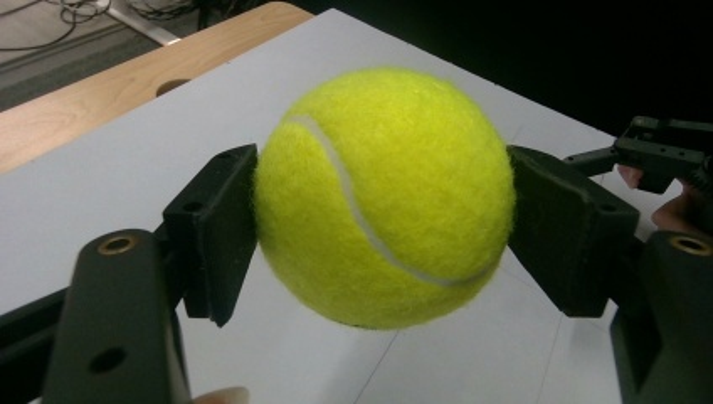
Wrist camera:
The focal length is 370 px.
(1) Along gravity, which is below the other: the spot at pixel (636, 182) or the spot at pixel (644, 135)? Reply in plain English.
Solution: The spot at pixel (636, 182) is lower.
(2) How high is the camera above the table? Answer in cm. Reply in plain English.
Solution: It's 23.0 cm up.
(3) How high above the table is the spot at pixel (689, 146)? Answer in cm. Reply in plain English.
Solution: Its height is 9.1 cm.
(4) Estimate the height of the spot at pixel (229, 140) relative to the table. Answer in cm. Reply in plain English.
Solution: It's 0.0 cm up.
